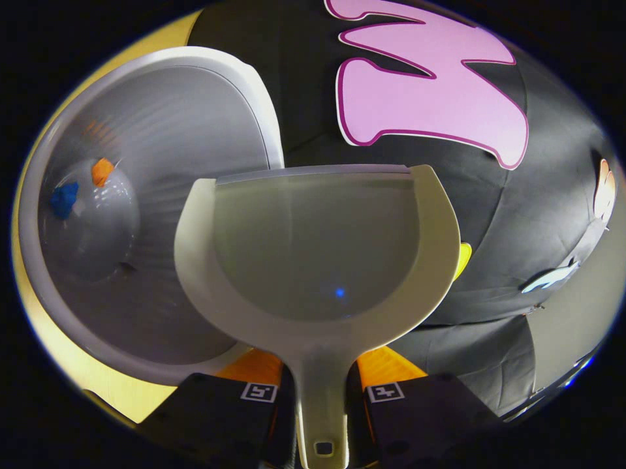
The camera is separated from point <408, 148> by 28.5 cm.
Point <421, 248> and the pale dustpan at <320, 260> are 8.1 cm apart.
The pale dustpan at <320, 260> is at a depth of 15.4 cm.
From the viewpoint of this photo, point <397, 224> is 15.7 cm away.
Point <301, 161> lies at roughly 34.3 cm from the camera.
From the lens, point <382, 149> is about 29.6 cm away.
